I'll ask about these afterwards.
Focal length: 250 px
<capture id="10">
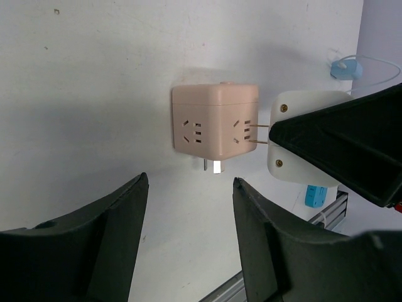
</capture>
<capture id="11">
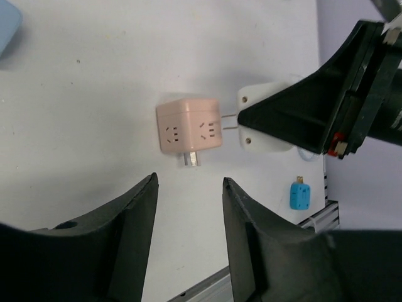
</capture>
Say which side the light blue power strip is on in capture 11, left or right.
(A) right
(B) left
(B)
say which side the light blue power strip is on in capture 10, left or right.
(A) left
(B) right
(B)
